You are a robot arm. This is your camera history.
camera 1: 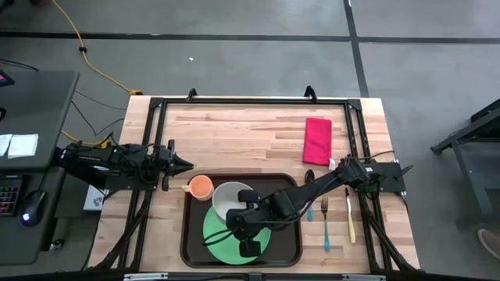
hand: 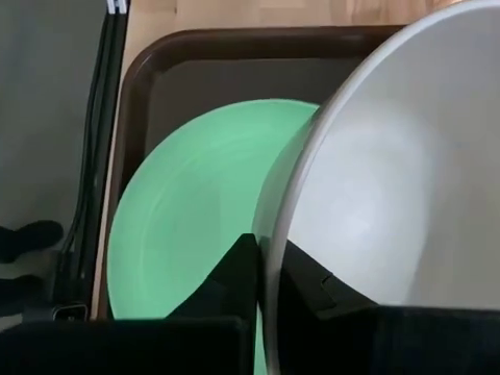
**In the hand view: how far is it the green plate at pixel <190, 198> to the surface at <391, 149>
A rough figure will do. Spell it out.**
one hundred eighty-three millimetres

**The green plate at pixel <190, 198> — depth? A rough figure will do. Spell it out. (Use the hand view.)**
two hundred ninety-three millimetres

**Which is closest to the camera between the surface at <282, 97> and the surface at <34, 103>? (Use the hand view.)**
the surface at <282, 97>

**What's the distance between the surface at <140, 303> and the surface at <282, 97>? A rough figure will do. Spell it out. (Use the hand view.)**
two hundred twenty-three millimetres

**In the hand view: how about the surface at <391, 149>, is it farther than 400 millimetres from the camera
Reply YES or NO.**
NO

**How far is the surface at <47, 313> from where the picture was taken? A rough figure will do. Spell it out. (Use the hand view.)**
two hundred thirty-three millimetres

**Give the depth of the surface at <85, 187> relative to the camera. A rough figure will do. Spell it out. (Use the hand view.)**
two hundred ninety-eight millimetres

